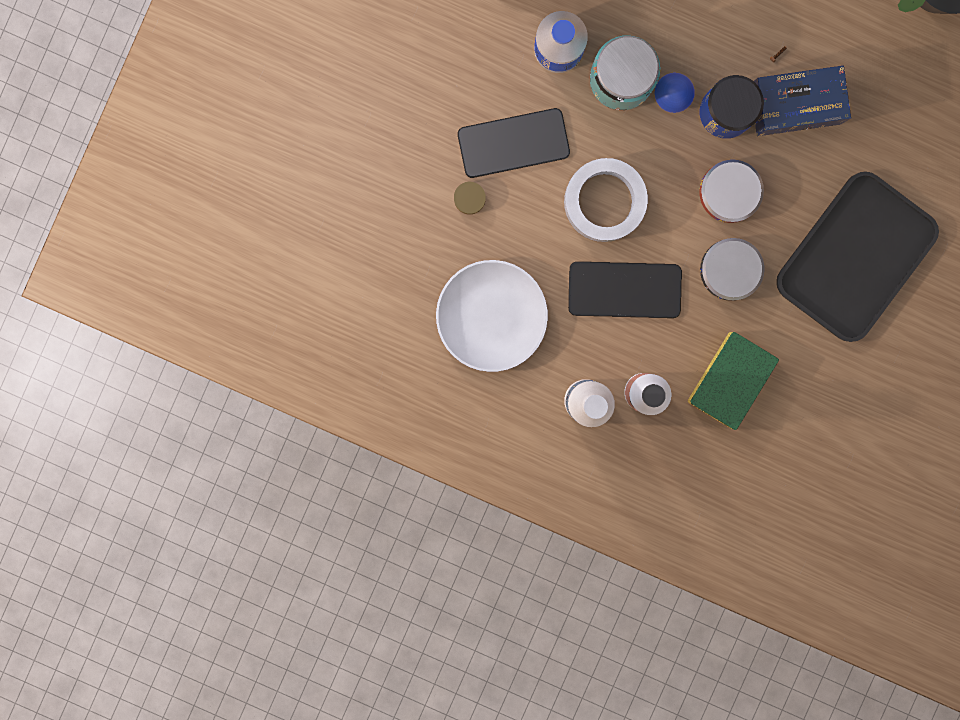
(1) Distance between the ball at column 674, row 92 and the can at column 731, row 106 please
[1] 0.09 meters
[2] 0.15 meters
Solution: 1
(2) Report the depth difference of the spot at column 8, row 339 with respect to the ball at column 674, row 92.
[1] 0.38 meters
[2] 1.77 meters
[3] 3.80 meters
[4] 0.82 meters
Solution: 4
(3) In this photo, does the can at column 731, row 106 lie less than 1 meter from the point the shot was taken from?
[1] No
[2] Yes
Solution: 1
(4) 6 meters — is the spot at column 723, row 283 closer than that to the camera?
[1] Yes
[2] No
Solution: 1
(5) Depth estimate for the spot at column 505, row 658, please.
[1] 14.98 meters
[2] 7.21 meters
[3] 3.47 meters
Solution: 3
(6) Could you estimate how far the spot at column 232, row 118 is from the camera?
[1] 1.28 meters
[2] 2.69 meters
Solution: 2
